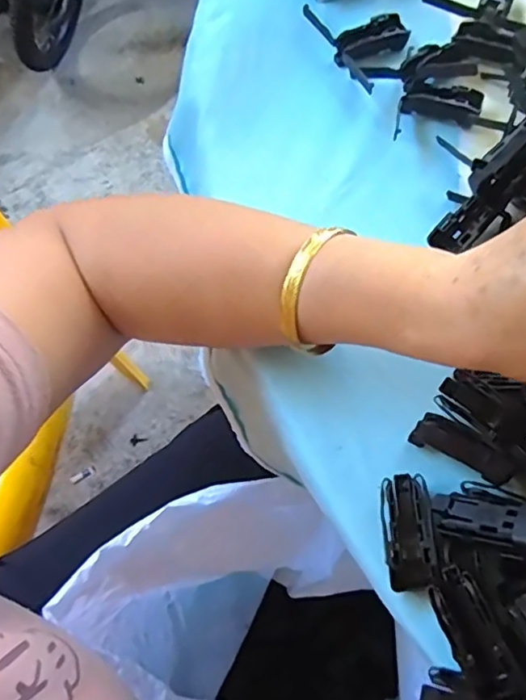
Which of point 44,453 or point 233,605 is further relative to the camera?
point 44,453

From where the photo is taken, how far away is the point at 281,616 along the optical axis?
65.4 cm

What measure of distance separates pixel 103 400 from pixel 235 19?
35.31 inches

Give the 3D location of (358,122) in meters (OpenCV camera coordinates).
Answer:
(0.058, -0.137, 0.348)

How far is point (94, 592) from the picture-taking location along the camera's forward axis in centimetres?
42.3

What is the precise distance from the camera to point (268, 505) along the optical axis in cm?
43.8

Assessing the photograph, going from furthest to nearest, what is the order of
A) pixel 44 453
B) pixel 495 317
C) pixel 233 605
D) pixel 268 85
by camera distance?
pixel 44 453, pixel 233 605, pixel 268 85, pixel 495 317

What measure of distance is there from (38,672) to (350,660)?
51.2cm

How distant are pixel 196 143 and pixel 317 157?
0.08 metres

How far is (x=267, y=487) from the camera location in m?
0.43

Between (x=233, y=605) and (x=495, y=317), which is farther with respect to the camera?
(x=233, y=605)

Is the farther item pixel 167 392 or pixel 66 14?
pixel 66 14

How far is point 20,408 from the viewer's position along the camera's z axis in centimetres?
23.8

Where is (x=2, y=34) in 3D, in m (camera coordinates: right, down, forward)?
(-0.729, -0.895, 1.724)

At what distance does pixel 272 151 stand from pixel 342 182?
0.05m

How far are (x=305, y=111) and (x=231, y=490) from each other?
25.6cm

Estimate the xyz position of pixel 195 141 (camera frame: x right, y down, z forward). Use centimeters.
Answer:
(-4.2, -13.2, 37.5)

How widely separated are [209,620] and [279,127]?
42.3 cm

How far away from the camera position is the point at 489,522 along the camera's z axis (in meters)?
0.23

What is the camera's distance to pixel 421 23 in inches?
14.56

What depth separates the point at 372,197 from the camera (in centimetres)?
33.0

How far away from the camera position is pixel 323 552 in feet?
1.69

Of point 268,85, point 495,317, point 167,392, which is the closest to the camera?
point 495,317
